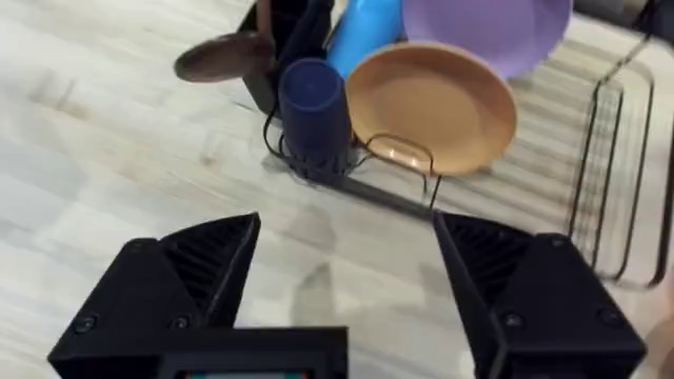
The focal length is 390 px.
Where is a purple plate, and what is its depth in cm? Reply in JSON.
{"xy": [509, 31], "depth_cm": 44.3}
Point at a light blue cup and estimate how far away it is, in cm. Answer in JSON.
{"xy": [371, 22], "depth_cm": 43.3}
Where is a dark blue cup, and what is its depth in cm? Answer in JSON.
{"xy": [312, 96], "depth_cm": 32.0}
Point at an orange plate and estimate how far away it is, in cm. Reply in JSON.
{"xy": [429, 98], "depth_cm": 39.1}
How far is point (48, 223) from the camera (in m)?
0.435
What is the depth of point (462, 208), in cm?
46.1
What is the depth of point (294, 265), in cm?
43.4
